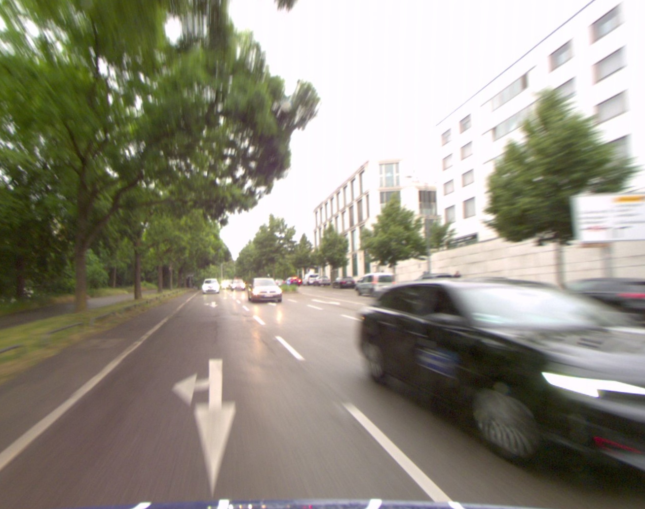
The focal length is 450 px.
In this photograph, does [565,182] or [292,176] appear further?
[565,182]

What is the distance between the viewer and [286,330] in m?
13.0

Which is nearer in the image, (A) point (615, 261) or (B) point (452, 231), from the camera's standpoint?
(A) point (615, 261)

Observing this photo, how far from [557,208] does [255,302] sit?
50.1 feet

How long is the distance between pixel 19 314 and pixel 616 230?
25194 mm

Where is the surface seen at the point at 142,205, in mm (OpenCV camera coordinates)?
(-7588, -2070, 17701)

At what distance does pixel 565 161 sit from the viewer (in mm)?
23948

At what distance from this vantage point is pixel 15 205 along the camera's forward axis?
17.1 m

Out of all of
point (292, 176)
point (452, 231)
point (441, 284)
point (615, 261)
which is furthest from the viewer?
point (452, 231)

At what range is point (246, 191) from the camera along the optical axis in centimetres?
1871

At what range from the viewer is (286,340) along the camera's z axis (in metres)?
11.2

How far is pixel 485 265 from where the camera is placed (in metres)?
40.0

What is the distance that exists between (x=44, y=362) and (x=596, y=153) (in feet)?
73.2

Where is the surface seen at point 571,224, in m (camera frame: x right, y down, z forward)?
(10.74, -1.26, 23.49)

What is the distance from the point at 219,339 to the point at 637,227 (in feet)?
60.1

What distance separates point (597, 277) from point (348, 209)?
48972 millimetres

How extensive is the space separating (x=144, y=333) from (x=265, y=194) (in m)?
7.98

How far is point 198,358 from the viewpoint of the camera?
8702 millimetres

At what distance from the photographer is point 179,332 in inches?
501

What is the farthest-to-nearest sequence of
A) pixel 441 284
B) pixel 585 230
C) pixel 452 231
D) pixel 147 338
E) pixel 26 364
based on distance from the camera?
1. pixel 452 231
2. pixel 441 284
3. pixel 585 230
4. pixel 147 338
5. pixel 26 364

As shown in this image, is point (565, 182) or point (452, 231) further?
point (452, 231)

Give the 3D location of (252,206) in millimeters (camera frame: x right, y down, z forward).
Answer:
(-3058, -1987, 18459)

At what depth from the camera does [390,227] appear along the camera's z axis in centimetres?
4044
